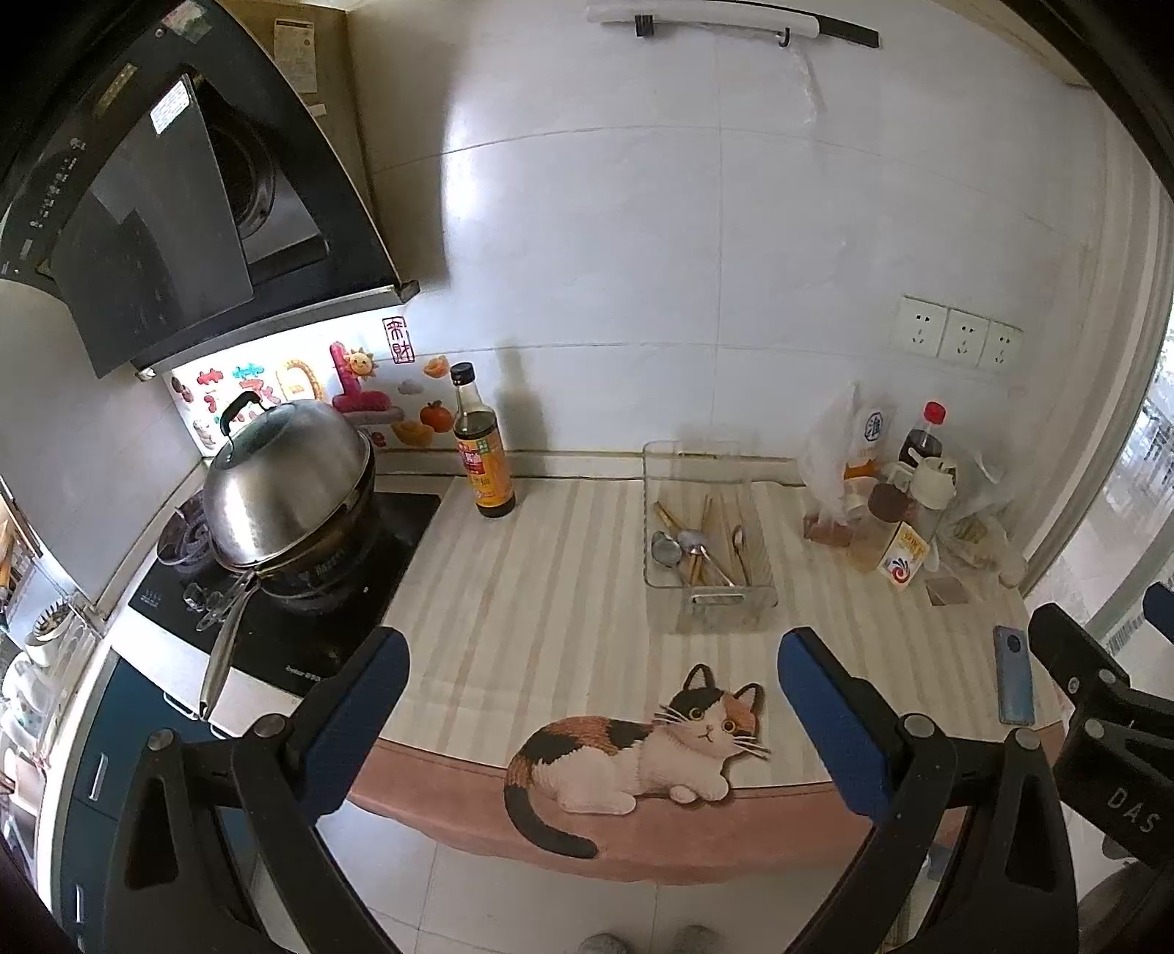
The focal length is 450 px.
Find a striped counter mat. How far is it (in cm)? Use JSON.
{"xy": [544, 588], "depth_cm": 59.2}
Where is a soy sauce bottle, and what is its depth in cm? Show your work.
Location: (481, 444)
Opposite edges: (457, 445), (500, 435)
Size in the image = √((500 − 457)² + (445 − 435)²) = 44 px
Physical size ≈ 6.3 cm
Distance from the camera = focal length × physical size / size in the image = 450 × 6.3 / 44 = 64.4 cm
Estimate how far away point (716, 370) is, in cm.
60.1
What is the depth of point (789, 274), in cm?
48.5
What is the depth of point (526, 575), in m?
0.610
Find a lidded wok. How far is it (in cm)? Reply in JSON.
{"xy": [290, 492], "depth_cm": 47.2}
